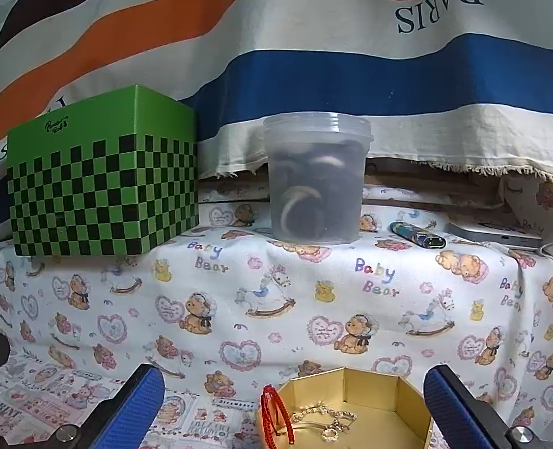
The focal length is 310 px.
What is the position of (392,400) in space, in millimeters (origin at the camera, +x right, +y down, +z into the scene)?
(96, 143, 216)

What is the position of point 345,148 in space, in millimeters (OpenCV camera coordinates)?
(52, -60, 233)

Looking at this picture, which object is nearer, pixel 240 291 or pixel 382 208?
pixel 240 291

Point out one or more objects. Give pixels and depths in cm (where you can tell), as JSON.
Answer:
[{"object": "red cord bracelet", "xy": [270, 421]}, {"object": "silver chain", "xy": [326, 417]}, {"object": "lighter", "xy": [417, 236], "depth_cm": 24.8}, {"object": "checkered box", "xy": [102, 183], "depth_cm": 21.8}, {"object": "tub", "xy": [318, 183], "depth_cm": 23.9}]

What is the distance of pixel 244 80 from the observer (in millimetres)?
255

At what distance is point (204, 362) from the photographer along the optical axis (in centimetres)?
25.2

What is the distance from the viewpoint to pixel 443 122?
9.82 inches

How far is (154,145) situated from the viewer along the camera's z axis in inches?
9.38

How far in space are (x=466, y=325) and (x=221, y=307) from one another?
20.4 cm

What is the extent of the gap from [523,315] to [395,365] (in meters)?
0.12

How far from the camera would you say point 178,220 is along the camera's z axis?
0.29m

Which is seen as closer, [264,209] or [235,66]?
[235,66]

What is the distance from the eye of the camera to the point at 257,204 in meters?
0.34

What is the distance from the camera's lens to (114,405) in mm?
69

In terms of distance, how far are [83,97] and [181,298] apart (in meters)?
0.27

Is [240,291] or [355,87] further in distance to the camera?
[355,87]

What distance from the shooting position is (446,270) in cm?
21.2

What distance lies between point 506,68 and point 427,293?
19.6cm
